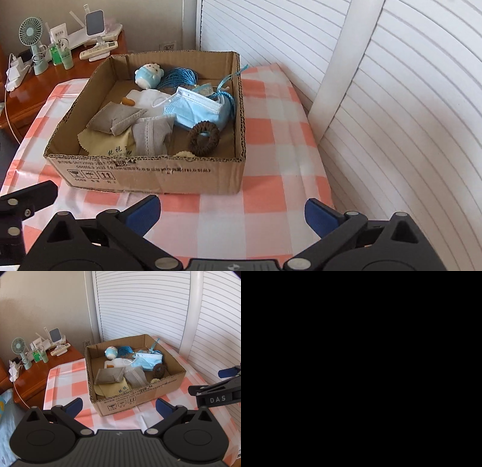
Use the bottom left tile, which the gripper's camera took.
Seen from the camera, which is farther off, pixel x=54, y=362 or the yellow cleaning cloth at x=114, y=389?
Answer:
Pixel x=54, y=362, it's more distant.
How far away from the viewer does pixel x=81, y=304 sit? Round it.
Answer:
30 inches, roughly.
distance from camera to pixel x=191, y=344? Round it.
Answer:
Roughly 15 inches from the viewpoint.
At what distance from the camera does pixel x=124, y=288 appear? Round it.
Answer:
Roughly 21 inches from the viewpoint.
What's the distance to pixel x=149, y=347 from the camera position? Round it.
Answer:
Around 18 inches.
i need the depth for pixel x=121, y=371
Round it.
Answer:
Its depth is about 13 inches.
